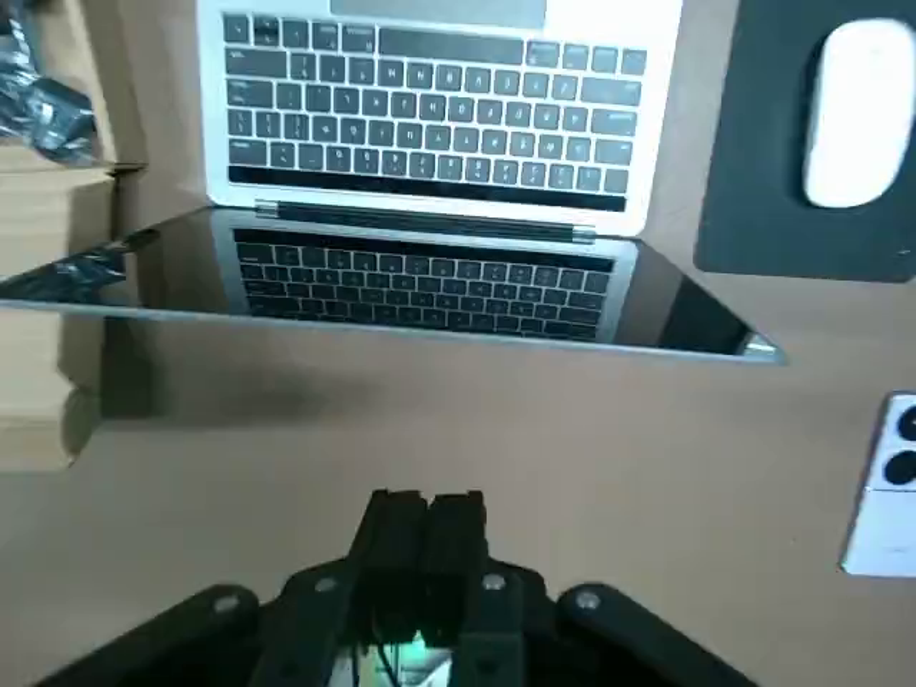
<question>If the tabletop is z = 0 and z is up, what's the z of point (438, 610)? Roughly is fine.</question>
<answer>Approximately 31cm</answer>
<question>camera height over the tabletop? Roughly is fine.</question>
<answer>Approximately 40cm</answer>
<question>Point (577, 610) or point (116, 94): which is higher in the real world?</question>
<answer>Point (577, 610)</answer>
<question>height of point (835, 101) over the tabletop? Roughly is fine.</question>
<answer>Approximately 2cm</answer>
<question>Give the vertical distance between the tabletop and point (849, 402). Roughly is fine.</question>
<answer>Approximately 0cm</answer>
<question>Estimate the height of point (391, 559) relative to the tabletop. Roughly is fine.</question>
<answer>Approximately 31cm</answer>
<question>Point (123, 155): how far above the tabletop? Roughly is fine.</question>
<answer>Approximately 3cm</answer>
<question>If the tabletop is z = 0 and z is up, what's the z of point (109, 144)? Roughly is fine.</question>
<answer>Approximately 4cm</answer>
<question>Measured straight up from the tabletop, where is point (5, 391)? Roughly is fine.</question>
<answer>Approximately 9cm</answer>
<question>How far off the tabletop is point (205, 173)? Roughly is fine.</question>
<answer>Approximately 0cm</answer>
